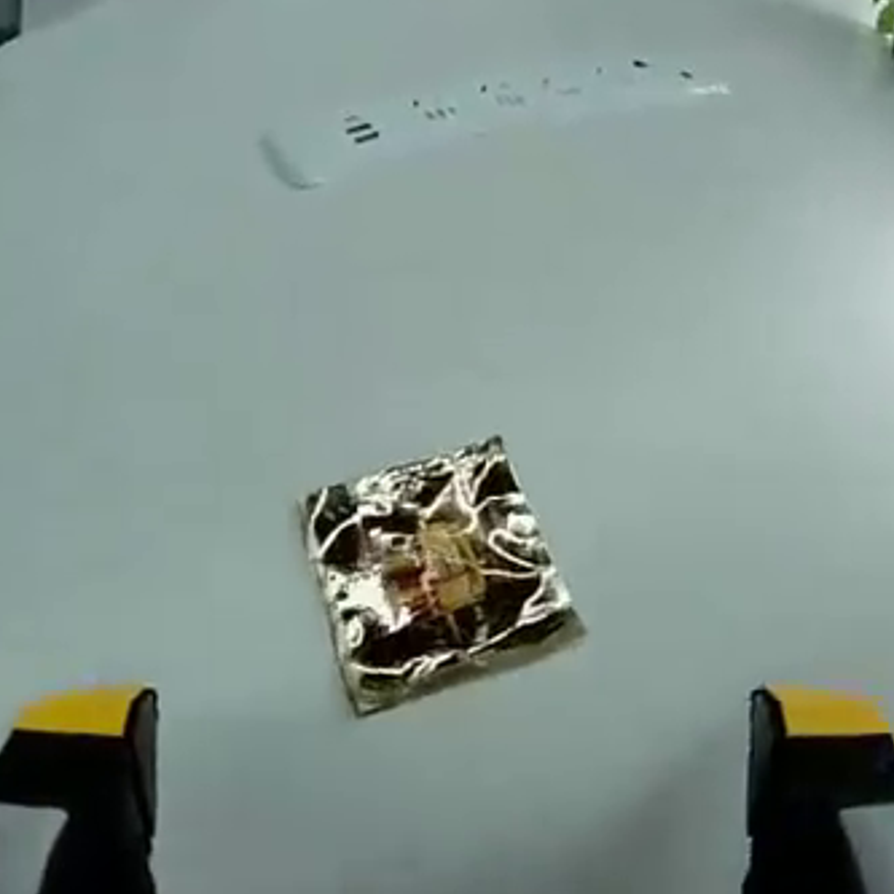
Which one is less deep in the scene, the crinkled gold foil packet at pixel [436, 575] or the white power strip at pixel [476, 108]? The crinkled gold foil packet.
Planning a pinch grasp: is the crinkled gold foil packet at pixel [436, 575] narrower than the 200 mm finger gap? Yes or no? Yes.
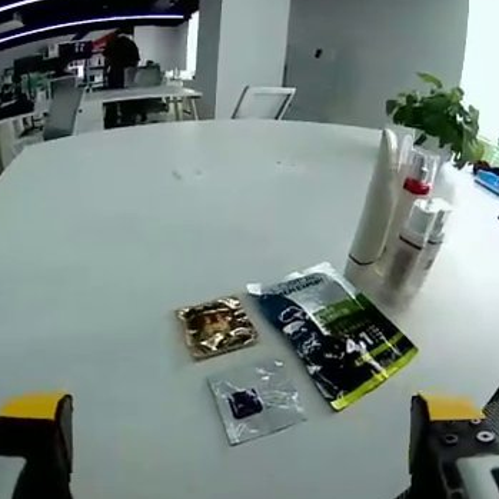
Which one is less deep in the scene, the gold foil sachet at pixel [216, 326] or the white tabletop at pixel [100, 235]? The gold foil sachet.
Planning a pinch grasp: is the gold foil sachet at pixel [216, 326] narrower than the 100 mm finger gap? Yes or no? Yes.
